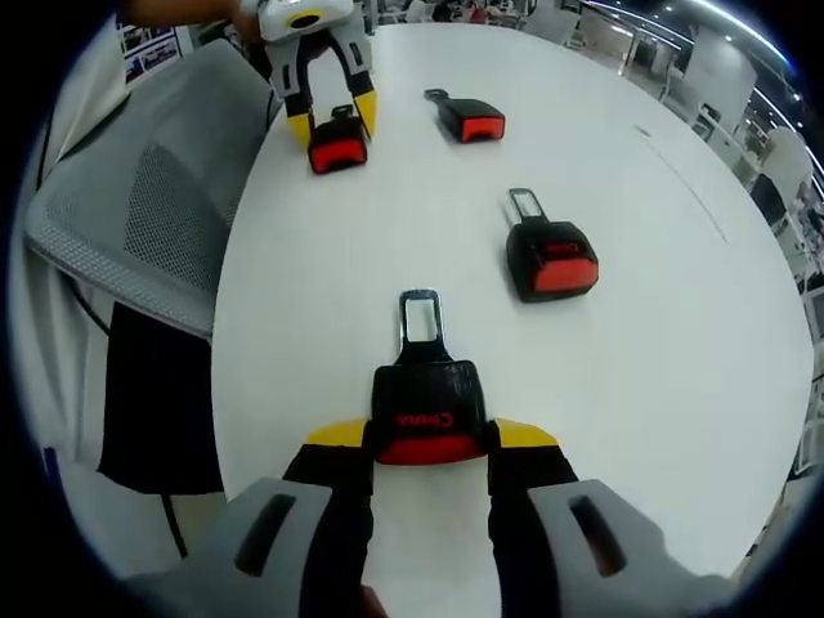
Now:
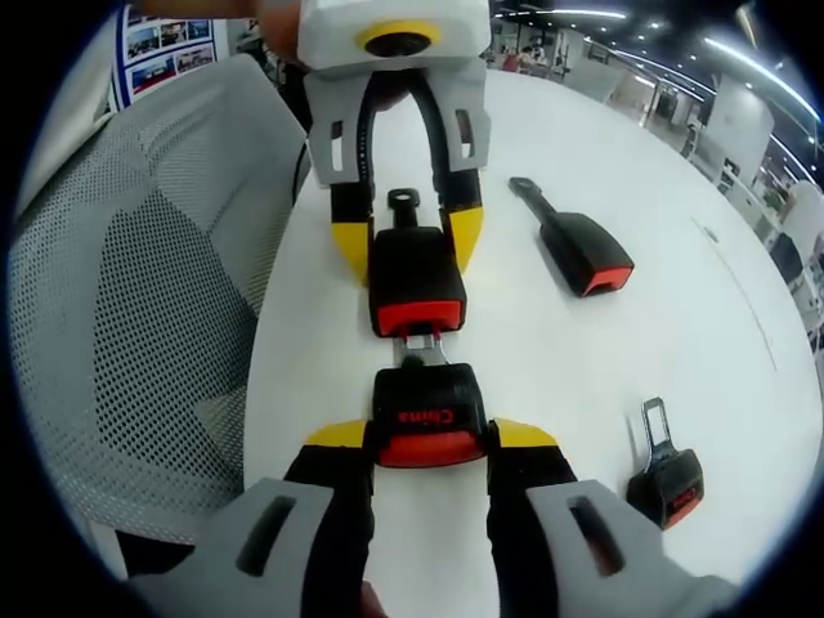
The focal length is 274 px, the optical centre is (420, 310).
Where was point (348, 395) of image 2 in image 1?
[291, 213]
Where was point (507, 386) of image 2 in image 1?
[395, 194]
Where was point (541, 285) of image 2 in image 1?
[433, 146]
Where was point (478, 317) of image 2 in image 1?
[380, 165]
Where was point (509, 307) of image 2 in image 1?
[404, 158]
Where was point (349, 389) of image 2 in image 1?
[292, 210]
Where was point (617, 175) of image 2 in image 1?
[543, 91]
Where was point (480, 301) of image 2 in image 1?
[384, 158]
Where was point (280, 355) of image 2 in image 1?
[251, 208]
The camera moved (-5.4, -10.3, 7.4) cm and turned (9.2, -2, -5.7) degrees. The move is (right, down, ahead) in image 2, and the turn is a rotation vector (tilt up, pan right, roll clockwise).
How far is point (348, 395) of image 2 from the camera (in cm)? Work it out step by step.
Match in image 1: (291, 213)
Lens distortion: too large to triangulate
Depth by eye: about 14.0 cm
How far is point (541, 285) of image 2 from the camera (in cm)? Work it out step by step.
Match in image 1: (433, 146)
Lens distortion: too large to triangulate
Depth by eye: about 19.1 cm
